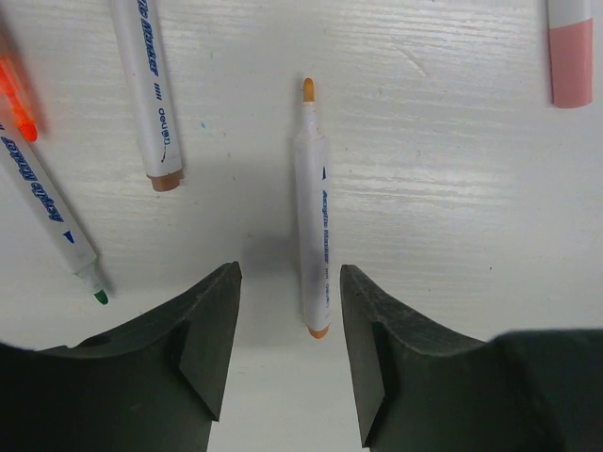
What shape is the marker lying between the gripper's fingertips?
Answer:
Long, thin cylinder
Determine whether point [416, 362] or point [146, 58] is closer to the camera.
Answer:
Point [416, 362].
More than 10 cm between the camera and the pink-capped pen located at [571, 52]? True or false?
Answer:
True.
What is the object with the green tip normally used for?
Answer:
Drawing or colouring
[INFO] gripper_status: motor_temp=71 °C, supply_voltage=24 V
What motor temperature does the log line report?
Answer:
The log line reports a motor temperature of 71 °C.
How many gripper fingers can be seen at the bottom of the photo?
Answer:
Two
